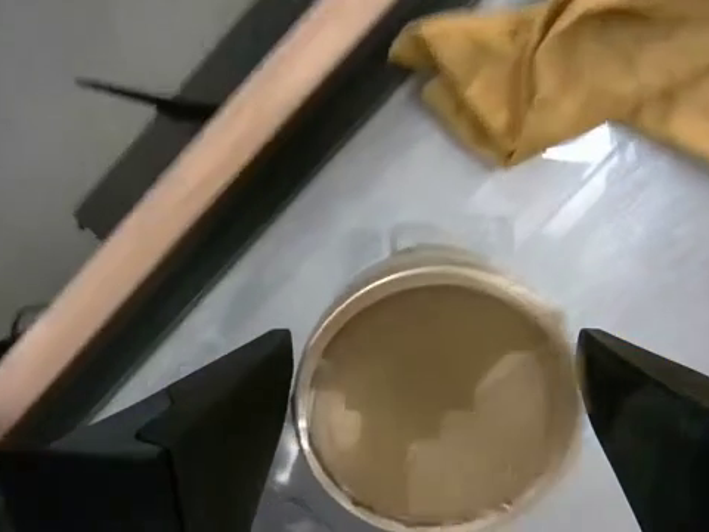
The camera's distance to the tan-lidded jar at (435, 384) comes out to 0.097 m.
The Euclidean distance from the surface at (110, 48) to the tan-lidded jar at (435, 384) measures 0.937 m.
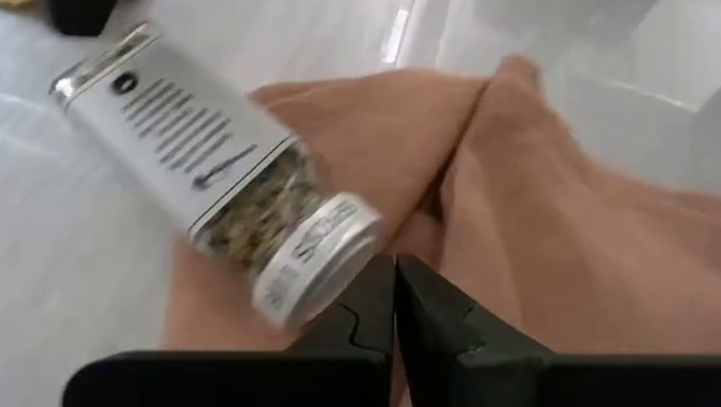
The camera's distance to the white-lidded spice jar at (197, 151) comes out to 0.117 m.
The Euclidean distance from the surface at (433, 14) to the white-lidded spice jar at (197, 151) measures 0.159 m.
